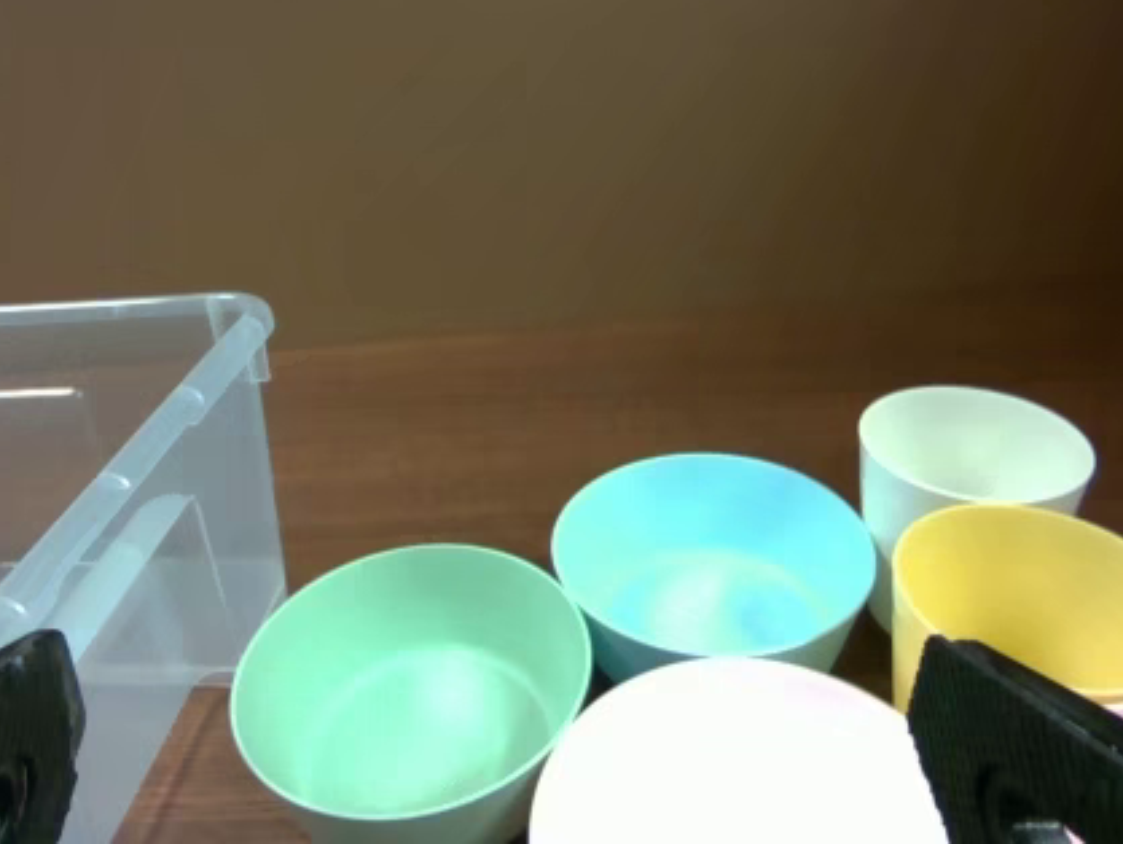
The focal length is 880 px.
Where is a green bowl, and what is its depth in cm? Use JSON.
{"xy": [415, 667], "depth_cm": 34.1}
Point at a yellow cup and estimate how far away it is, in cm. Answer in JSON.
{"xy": [1024, 579], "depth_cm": 27.8}
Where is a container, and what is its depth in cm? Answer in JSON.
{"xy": [33, 436], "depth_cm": 39.2}
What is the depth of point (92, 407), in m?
0.38
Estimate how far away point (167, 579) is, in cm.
28.6
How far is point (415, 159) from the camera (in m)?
0.58
